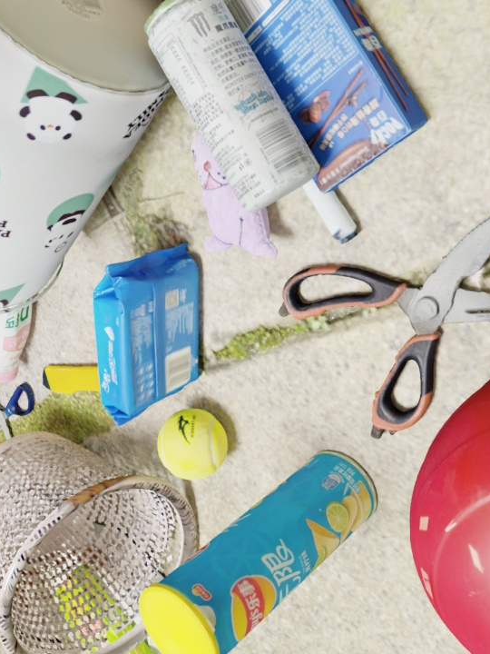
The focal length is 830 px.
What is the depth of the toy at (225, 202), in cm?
64.1
